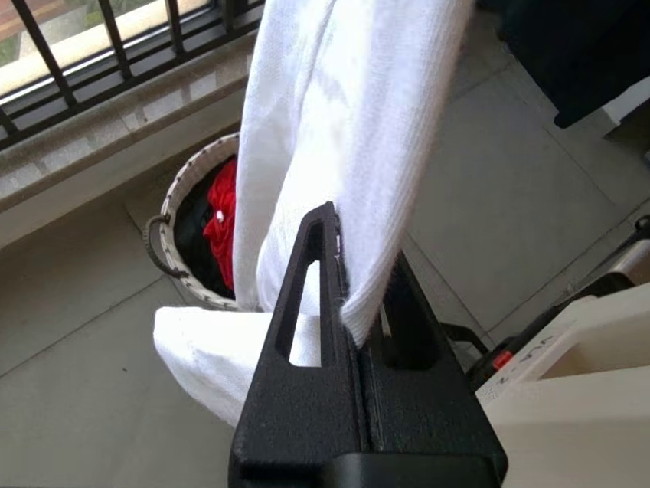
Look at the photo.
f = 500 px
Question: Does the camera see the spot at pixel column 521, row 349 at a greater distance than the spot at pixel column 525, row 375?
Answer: Yes.

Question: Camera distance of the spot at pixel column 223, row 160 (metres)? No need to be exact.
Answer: Approx. 1.14 meters.

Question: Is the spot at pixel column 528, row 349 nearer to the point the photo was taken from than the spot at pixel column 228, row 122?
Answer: Yes.

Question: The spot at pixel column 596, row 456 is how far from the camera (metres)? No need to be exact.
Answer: Approx. 0.25 meters.

